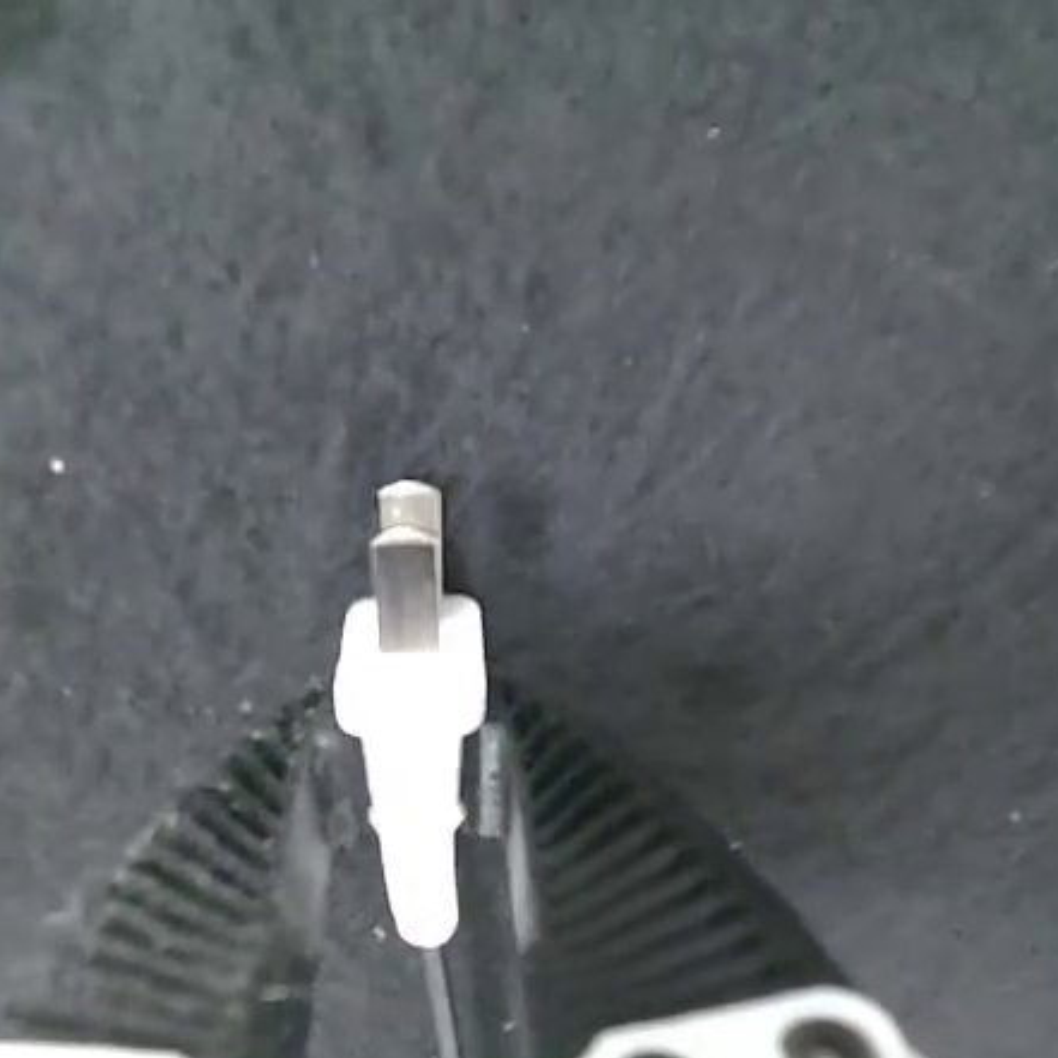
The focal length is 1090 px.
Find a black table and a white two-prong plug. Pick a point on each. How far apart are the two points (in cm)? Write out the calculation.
Black table: pixel (881, 361), depth ≈ 10.7 cm
White two-prong plug: pixel (413, 629), depth ≈ 11.2 cm
Difference in the image plane ≈ 5.3 cm
Depth difference = 11.2 - 10.7 = 0.5 cm
Total distance = √(difference in the image plane² + depth difference²) = √(5.3² + 0.5²) = 5.3 cm
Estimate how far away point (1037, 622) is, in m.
0.12
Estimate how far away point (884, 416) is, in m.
0.11
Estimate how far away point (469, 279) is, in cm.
10.5
